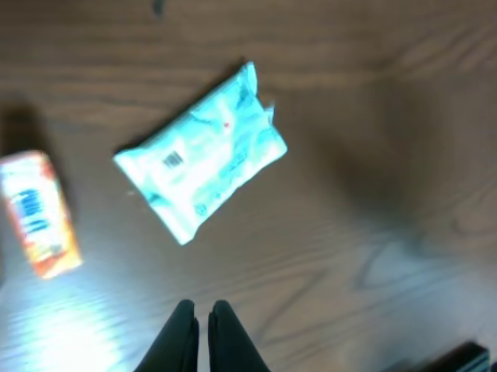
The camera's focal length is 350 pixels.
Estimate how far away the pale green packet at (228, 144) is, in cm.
27.9
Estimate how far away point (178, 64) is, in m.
0.275
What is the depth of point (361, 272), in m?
0.391
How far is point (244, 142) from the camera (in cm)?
27.9
